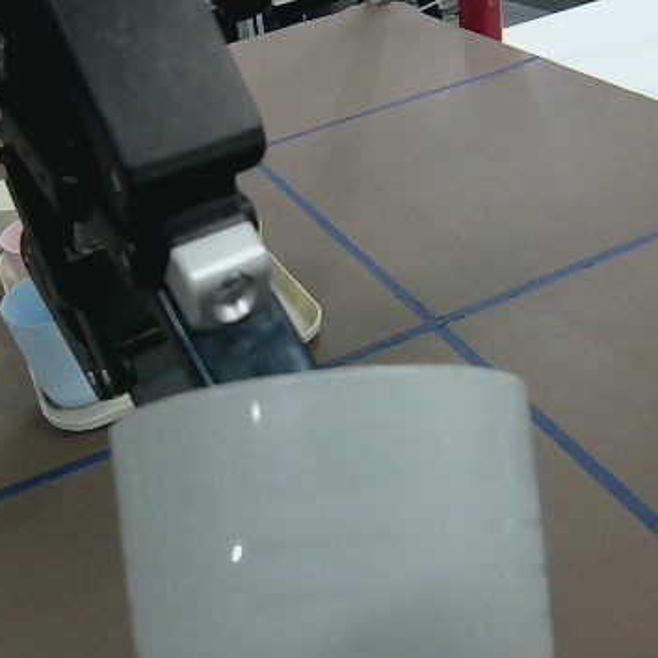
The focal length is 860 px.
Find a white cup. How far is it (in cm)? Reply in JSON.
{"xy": [335, 541], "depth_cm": 10.9}
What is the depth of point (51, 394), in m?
0.623
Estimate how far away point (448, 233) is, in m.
0.753
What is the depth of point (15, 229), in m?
0.709
